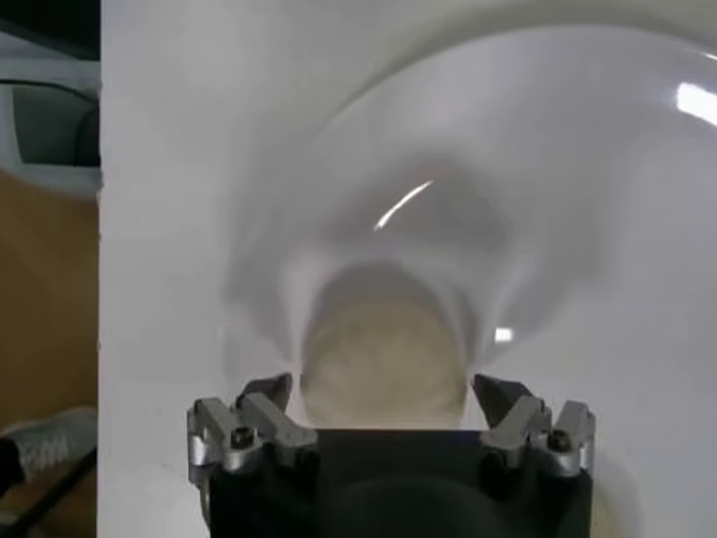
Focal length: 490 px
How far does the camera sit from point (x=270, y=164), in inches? 9.7 inches.
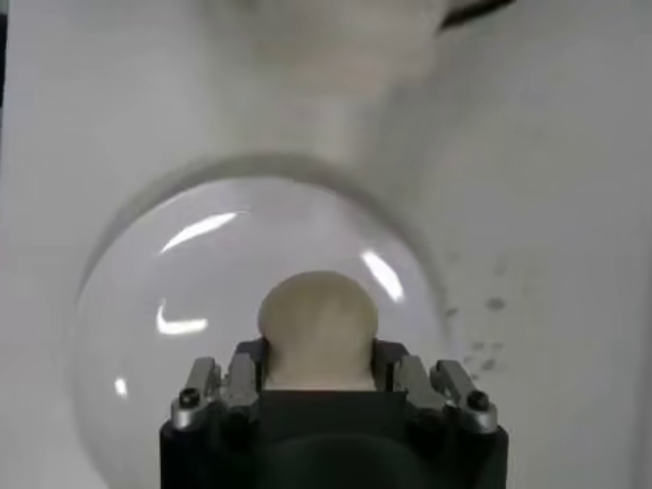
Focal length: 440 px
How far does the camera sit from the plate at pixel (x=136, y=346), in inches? 14.1 inches.
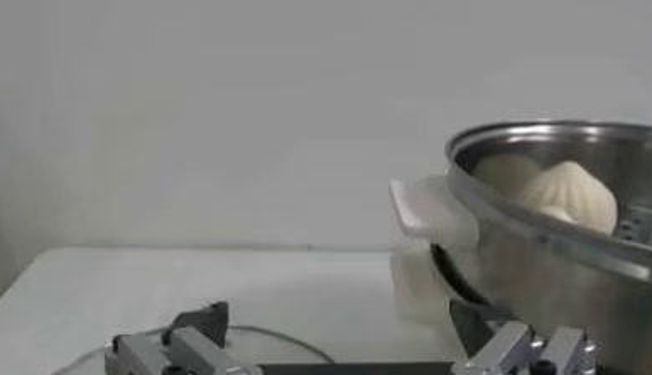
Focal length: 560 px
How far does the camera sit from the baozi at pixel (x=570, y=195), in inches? 17.0 inches.
